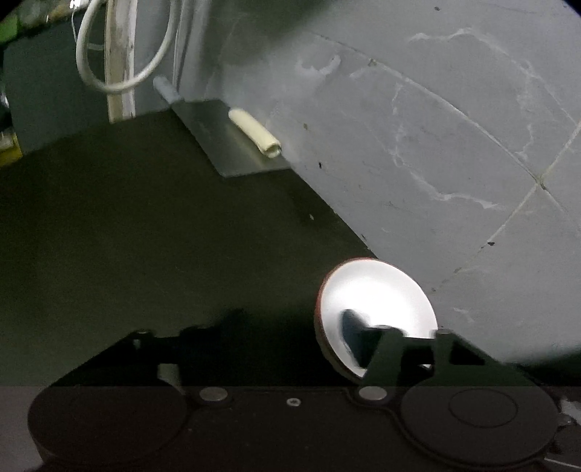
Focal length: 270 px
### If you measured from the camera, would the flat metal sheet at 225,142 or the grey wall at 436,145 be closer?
the grey wall

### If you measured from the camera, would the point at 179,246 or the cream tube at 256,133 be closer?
the point at 179,246

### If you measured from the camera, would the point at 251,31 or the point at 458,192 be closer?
the point at 458,192

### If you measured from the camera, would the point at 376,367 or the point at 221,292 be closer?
the point at 376,367

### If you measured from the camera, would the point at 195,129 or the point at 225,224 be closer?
the point at 225,224

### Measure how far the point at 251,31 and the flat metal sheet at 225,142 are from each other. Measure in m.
0.147 m

